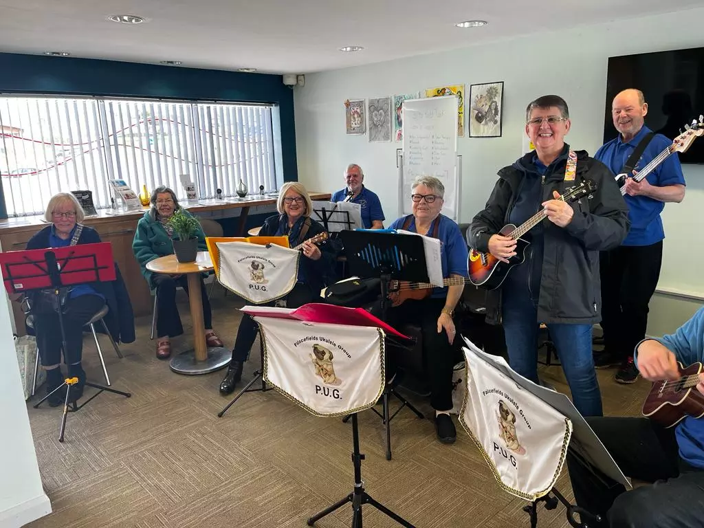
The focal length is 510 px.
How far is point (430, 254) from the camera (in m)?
2.311
